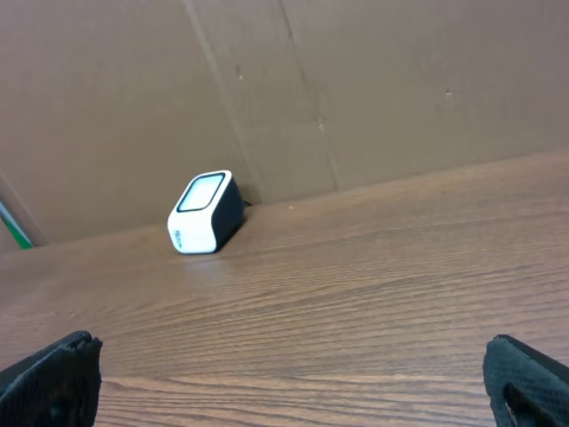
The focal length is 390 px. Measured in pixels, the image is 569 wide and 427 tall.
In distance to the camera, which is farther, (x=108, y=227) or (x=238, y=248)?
(x=108, y=227)

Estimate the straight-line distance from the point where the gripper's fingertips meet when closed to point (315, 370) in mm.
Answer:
254

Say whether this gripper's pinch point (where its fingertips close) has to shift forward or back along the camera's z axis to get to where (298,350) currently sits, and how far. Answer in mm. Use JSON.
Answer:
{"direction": "forward", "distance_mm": 261}

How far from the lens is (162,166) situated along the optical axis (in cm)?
75.6

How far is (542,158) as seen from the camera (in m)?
0.52

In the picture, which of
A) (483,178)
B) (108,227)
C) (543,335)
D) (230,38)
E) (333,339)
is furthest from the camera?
(108,227)

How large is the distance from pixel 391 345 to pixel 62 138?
78.6 cm

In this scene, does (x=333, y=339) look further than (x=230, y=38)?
No

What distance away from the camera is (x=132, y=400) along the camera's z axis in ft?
1.22

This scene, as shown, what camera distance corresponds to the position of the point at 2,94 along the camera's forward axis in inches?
31.69

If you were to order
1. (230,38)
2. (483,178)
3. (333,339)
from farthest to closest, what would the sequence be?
1. (230,38)
2. (483,178)
3. (333,339)

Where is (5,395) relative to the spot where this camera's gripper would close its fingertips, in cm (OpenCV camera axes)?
(-5.2, -0.3, -2.7)

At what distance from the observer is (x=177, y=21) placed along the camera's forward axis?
599mm

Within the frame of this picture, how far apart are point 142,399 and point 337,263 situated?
24.5 cm

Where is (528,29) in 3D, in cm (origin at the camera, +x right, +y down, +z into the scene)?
(30.7, -23.3, 46.6)

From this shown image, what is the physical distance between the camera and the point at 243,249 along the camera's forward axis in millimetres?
574

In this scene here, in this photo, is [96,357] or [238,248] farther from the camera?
[238,248]

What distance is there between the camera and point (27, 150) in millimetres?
870

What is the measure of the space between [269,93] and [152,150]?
27.4cm

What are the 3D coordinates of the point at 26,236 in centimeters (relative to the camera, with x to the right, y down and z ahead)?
(-68.7, 6.2, 105.1)

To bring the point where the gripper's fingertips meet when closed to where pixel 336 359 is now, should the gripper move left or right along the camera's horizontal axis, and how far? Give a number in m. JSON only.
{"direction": "right", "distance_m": 0.041}

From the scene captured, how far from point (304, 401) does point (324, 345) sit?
0.06 meters

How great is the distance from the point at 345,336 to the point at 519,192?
0.961 ft

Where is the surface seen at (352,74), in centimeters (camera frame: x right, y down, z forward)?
(10.0, -20.4, 55.7)

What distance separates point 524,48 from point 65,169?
88.2cm

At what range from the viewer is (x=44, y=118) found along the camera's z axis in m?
0.80

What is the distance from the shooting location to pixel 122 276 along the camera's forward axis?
24.97 inches
